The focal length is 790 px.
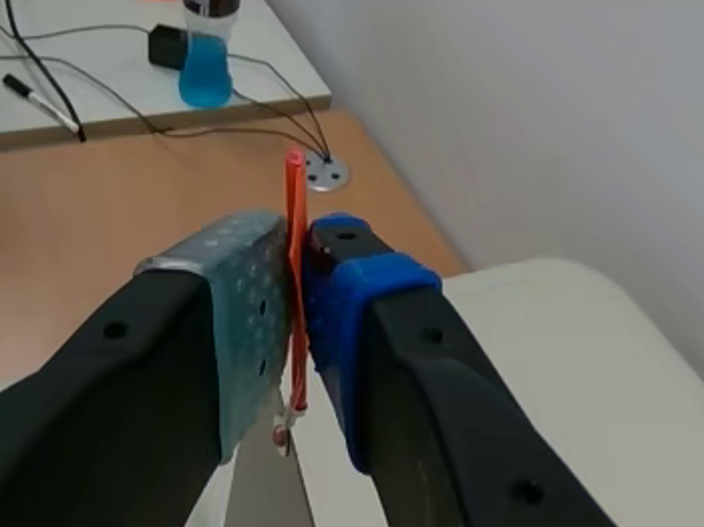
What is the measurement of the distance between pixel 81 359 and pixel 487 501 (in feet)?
0.146

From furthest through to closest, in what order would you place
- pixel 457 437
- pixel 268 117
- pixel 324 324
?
pixel 268 117, pixel 324 324, pixel 457 437

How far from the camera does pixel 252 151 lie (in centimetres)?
100.0

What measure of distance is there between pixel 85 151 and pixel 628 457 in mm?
704

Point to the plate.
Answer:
(266,521)

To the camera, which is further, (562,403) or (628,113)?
(628,113)

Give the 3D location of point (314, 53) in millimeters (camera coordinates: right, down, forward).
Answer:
(-55, -315, 1168)

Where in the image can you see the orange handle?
[298, 276]

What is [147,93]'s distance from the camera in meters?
1.025

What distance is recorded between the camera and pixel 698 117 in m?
0.608

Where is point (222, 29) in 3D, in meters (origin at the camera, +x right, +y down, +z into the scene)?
(-0.162, -0.293, 0.976)

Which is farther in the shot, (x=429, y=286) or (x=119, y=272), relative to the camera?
(x=119, y=272)

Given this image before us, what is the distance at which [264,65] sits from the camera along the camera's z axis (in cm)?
112.1

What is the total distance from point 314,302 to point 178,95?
96.4cm

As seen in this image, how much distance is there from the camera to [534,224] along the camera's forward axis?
2.679 ft

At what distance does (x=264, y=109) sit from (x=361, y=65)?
0.144m

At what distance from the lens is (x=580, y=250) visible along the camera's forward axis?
0.766 metres

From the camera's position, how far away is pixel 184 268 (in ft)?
0.339

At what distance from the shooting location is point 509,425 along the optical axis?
0.243 ft
